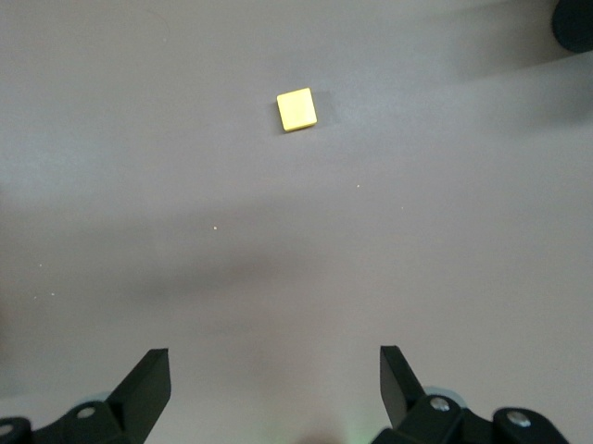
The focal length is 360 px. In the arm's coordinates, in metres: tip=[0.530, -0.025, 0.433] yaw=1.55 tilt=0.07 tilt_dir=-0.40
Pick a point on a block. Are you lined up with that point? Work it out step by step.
Block: at (296, 109)
Going straight down, the gripper lands at: (296, 211)
Offset right in the picture ≈ 0.003 m
Offset up in the picture ≈ 0.155 m
Picture right, in the arm's axes = (cos(yaw), sin(yaw)) = (cos(1.55), sin(1.55)) = (0.021, 1.000)
Picture up, in the arm's axes = (-sin(yaw), cos(yaw)) = (-1.000, 0.021)
Move = offset right × picture right + offset up × picture up = 0.003 × (0.021, 1.000) + 0.155 × (-1.000, 0.021) = (-0.155, 0.006) m
New position = tip + move = (0.530, -0.025) + (-0.155, 0.006) = (0.375, -0.019) m
Distance to move = √((-0.155)² + 0.006²) = 0.155 m
Lined up (within 0.02 m)? 0.155 ≥ 0.02, so no
